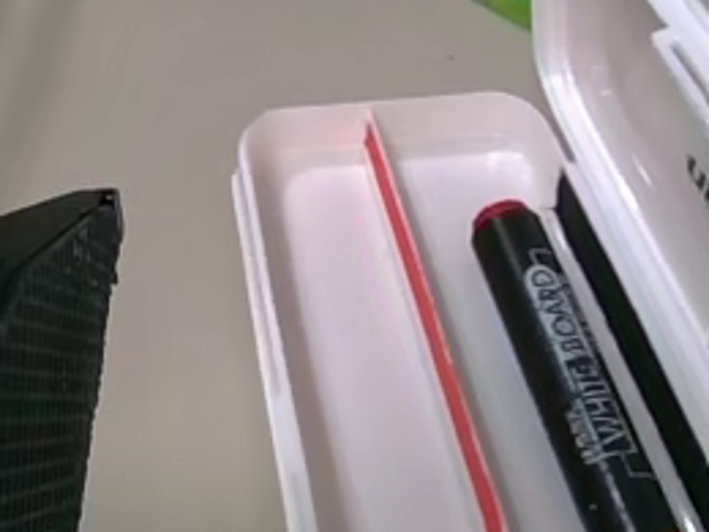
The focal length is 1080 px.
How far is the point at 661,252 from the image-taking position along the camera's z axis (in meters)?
0.26

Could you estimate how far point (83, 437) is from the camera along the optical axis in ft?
0.30

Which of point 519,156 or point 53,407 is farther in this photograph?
point 519,156

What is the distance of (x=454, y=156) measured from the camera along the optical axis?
1.001 ft

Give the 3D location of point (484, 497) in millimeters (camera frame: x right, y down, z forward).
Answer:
(27, 48, 233)

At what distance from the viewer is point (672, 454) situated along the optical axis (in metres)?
0.24

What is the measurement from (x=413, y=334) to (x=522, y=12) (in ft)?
0.44

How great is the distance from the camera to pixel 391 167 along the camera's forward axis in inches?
11.81

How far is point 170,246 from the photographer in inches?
11.15

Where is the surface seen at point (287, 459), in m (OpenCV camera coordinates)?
(-0.014, 0.041, 0.236)

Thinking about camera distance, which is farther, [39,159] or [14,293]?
[39,159]

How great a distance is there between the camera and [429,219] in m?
0.29

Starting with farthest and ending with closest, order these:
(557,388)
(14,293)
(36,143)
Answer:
(36,143) → (557,388) → (14,293)

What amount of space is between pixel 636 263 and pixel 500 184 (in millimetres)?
53

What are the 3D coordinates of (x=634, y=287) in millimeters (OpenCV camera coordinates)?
(67, 5, 261)

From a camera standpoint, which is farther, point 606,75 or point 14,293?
point 606,75

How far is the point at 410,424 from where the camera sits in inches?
10.11

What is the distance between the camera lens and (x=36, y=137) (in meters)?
0.30

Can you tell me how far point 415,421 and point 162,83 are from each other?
0.441 feet

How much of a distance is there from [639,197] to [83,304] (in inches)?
7.83

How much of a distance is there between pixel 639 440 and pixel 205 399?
0.324 ft

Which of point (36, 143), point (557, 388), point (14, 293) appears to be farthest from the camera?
point (36, 143)

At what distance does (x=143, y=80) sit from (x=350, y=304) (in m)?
0.10
